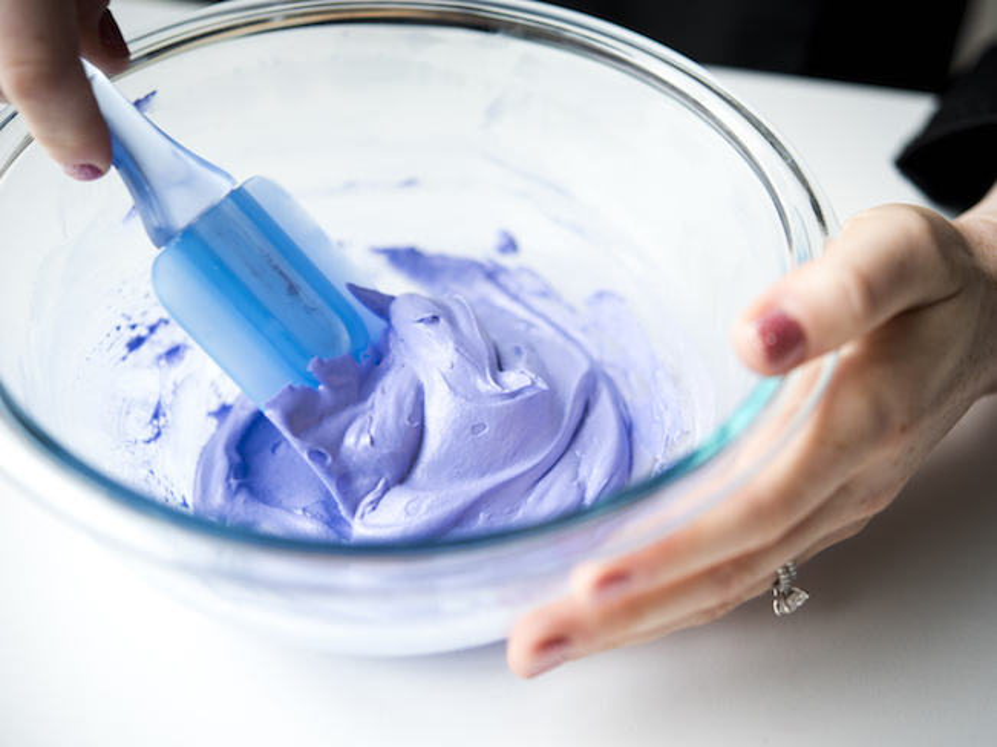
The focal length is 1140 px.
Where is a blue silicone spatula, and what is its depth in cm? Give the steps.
Position in the image: (236, 257)
Edges: (86, 65), (322, 355)
Span in the image = √((322 - 86)² + (355 - 65)²) = 374 px
True span ≈ 12.0 cm
Distance from the camera = focal length × true span / span in the image = 1140 × 12.0 / 374 = 36.6 cm
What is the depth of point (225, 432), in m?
0.40
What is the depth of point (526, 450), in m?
0.38
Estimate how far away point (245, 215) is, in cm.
36.5
